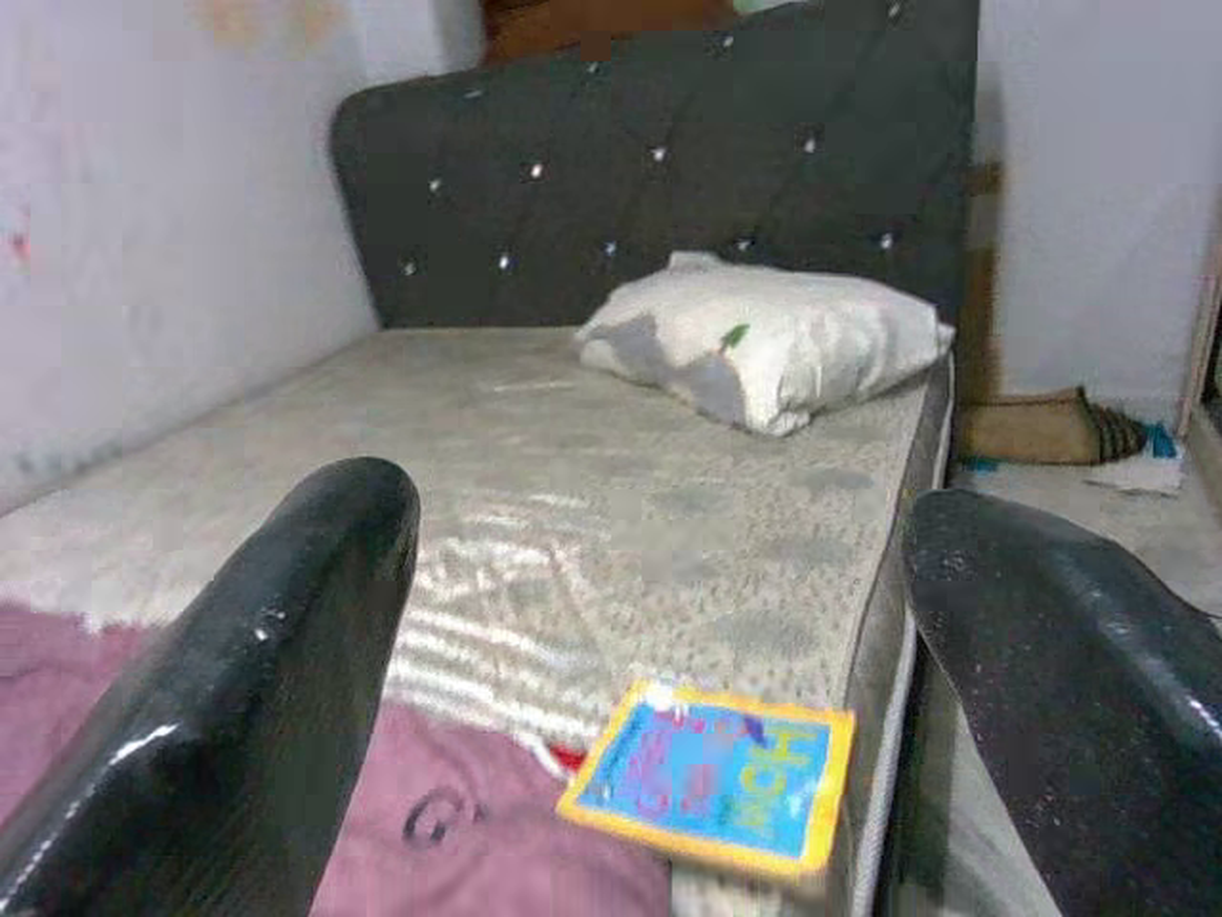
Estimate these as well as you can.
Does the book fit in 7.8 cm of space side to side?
Nope.

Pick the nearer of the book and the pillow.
Between the book and the pillow, the one closer to the camera is the book.

